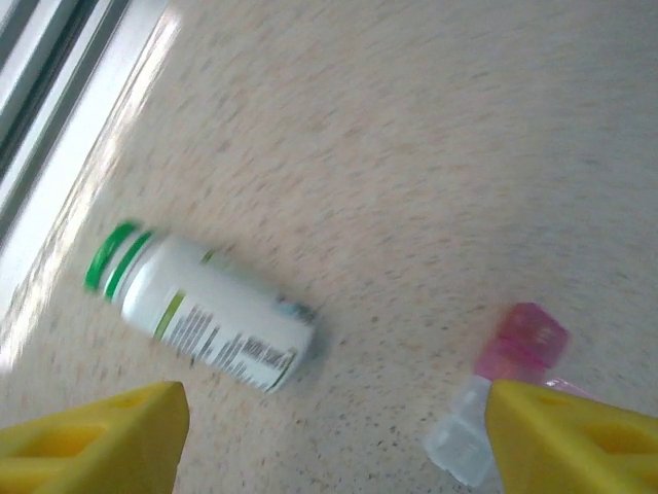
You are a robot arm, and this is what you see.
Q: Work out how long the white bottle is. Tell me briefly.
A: Estimated 4.2 in.
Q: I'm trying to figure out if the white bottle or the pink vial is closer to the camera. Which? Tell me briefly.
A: The white bottle, by the look of it.
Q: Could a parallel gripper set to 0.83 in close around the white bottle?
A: Nope.
